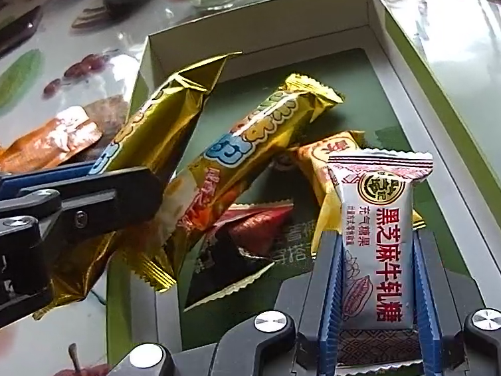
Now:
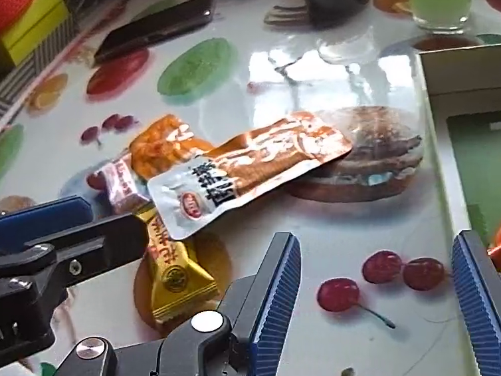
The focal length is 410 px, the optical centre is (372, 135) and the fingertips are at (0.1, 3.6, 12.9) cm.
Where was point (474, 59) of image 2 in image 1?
[203, 30]
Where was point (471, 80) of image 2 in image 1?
[209, 52]
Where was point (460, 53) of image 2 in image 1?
[188, 27]
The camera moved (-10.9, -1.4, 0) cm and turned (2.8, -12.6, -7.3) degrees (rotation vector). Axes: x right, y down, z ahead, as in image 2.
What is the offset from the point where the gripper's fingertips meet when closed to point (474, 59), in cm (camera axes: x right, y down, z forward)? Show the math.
Same point in image 1: (203, 30)
Lens distortion: too large to triangulate
Depth by eye ≈ 25.7 cm
Right of the camera ≈ 6.6 cm
Down from the camera ≈ -4.9 cm
Offset = (right, down, depth) − fingertips = (6.6, -4.9, 25.7) − (0.1, 3.6, 12.9) = (6.5, -8.5, 12.8) cm
If I closed now, would that point be between the fingertips? no
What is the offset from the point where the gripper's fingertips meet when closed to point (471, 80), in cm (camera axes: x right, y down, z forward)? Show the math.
Same point in image 1: (209, 52)
Lens distortion: too large to triangulate
Depth by eye ≈ 26.8 cm
Right of the camera ≈ 6.6 cm
Down from the camera ≈ -3.7 cm
Offset = (right, down, depth) − fingertips = (6.6, -3.7, 26.8) − (0.1, 3.6, 12.9) = (6.5, -7.3, 13.9) cm
If I closed now, would that point be between the fingertips? no
